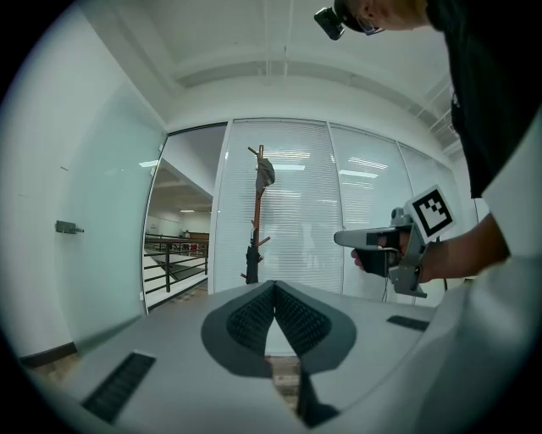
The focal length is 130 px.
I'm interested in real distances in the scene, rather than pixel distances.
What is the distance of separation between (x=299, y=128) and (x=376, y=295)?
1820 mm

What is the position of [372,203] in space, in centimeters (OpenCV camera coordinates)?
(94.3, -12.1, 101.3)

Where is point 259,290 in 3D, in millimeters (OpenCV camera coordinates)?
(-9, 55, 88)

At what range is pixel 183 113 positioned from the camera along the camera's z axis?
125.0cm

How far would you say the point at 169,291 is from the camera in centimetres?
154.7

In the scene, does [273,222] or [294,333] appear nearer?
[294,333]

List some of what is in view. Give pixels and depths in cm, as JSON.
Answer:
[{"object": "umbrella", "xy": [251, 262], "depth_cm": 65.4}]

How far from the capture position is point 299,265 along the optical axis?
94.5 cm

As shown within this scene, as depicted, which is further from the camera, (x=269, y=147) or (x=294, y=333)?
(x=269, y=147)

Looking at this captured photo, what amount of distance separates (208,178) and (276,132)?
2298 mm

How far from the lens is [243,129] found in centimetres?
119.8

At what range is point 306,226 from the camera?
3.281ft

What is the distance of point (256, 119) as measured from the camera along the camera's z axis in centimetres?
120.7

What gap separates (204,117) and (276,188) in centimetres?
129.9

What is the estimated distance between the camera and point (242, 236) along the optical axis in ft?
3.26

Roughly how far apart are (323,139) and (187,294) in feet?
9.67

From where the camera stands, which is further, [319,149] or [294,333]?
[319,149]

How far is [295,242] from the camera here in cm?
97.9
